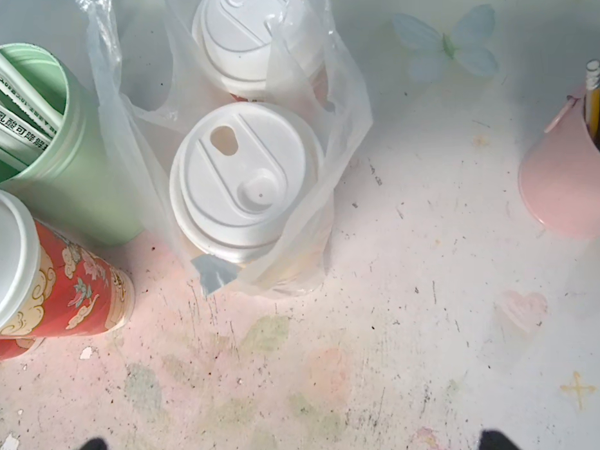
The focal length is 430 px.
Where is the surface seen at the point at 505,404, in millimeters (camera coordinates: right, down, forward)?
(167, 136, 367)

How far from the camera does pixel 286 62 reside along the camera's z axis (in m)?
0.248

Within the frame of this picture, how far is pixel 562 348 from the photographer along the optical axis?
0.375 metres

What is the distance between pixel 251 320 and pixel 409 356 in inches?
5.57

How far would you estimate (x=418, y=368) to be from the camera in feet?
1.243

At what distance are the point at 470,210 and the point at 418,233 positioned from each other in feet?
0.173

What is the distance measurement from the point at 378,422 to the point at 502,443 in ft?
0.987

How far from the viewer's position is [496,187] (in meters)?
0.415

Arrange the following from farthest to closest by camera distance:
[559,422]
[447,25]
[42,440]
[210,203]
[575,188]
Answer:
[447,25]
[42,440]
[559,422]
[575,188]
[210,203]

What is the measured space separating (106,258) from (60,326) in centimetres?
11.9

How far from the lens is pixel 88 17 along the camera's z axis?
7.48 inches

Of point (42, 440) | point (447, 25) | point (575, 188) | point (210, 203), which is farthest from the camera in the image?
point (447, 25)

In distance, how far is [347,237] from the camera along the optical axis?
0.412 metres

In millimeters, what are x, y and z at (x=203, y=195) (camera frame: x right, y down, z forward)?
(-53, -15, 235)

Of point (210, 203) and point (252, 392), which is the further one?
point (252, 392)

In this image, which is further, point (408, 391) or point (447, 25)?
point (447, 25)

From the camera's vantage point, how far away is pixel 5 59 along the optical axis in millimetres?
309

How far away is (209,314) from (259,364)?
0.062m

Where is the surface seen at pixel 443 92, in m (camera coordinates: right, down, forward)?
(0.146, -0.126, 0.444)

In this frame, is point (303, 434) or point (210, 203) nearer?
point (210, 203)

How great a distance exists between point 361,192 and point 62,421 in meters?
0.337

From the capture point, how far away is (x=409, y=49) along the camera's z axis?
45.9 centimetres

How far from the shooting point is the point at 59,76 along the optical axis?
1.099 feet
